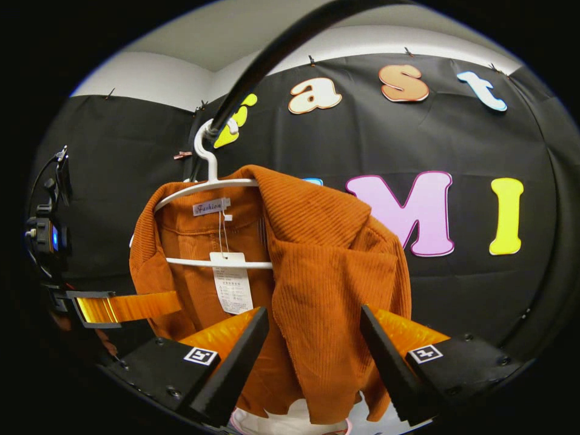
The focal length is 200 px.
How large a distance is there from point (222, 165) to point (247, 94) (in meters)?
0.78

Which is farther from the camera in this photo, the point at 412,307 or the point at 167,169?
the point at 167,169

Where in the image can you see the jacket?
[312,272]

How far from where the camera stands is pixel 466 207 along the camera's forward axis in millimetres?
405

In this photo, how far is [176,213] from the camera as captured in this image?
0.735 ft

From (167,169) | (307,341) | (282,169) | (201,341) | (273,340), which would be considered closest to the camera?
(201,341)

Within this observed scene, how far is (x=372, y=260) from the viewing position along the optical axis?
0.503ft

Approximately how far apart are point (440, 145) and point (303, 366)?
0.71 m

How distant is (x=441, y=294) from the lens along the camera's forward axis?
43.6cm

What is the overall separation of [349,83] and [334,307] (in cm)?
85.3

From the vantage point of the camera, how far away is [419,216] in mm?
480

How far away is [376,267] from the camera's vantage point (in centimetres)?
15.2

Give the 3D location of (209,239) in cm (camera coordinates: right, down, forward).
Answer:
(-9.9, 3.0, 22.2)

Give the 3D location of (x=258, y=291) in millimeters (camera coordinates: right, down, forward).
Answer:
(-39, 96, 207)

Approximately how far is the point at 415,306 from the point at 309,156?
69.8cm

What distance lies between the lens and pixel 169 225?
0.744ft

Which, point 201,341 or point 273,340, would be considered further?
point 273,340

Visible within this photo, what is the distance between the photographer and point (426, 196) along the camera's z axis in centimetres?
46.8
